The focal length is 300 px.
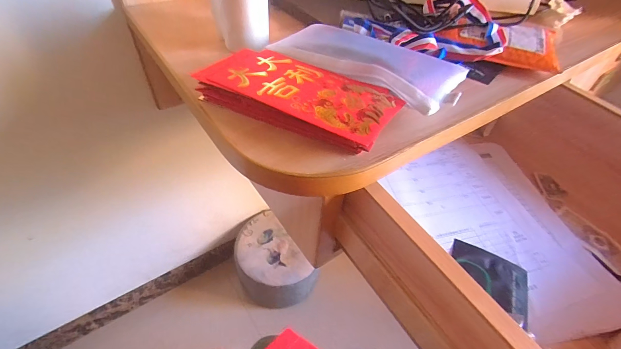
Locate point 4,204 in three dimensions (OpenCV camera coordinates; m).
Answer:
(-0.596, 0.059, 0.588)

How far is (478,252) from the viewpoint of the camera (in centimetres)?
37.5

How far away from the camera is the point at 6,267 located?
2.180 feet

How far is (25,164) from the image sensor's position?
58.6 cm

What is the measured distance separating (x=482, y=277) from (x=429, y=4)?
1.268 feet

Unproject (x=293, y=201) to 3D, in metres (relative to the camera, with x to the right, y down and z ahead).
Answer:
(-0.023, 0.037, 0.413)

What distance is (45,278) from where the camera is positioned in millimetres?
730

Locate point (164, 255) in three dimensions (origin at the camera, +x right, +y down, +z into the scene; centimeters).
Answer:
(-42.9, 23.9, 88.9)

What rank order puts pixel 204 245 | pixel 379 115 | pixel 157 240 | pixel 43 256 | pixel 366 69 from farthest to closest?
pixel 204 245, pixel 157 240, pixel 43 256, pixel 366 69, pixel 379 115

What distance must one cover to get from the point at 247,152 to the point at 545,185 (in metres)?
0.472

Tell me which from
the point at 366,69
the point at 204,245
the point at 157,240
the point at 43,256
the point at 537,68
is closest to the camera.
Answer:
the point at 366,69

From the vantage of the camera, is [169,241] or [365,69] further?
[169,241]

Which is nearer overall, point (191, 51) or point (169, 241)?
point (191, 51)

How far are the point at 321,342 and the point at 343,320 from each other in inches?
3.81

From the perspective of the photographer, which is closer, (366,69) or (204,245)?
(366,69)

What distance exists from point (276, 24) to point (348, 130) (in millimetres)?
289

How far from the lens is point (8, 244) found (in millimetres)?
633

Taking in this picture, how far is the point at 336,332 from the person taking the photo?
92.9 cm

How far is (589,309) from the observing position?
0.335 m

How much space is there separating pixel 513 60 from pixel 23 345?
121.8 cm

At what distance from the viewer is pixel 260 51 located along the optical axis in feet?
1.111

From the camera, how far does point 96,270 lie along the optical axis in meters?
0.792

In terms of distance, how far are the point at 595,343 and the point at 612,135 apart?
29.4 cm
